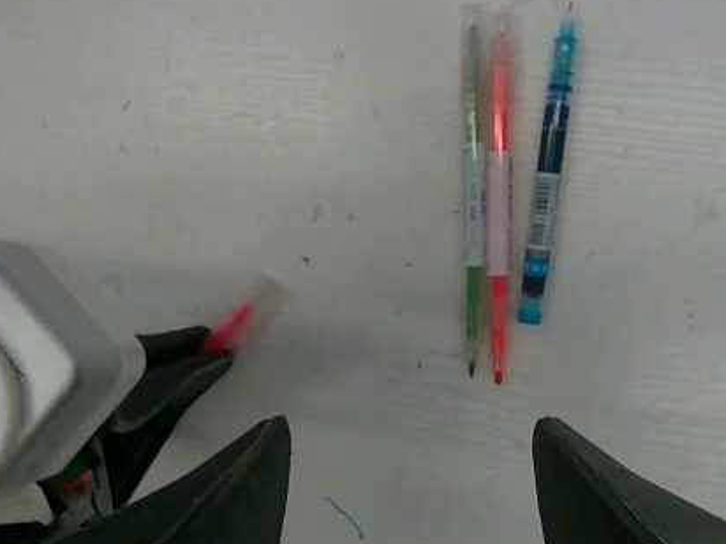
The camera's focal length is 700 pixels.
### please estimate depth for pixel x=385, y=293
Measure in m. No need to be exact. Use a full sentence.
From the lens, pixel x=385, y=293 is about 0.29m away.

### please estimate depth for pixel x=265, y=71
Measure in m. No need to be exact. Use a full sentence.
From the lens, pixel x=265, y=71 is about 0.30m away.

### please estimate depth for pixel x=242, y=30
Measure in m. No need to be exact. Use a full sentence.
From the lens, pixel x=242, y=30 is about 0.30m away.

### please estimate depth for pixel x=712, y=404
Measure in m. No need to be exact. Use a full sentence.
From the lens, pixel x=712, y=404 is about 0.26m away.

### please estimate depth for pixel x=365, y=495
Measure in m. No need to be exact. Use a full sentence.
From the lens, pixel x=365, y=495 is about 0.30m away.

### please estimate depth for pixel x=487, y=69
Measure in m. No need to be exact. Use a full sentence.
From the lens, pixel x=487, y=69 is about 0.27m away.

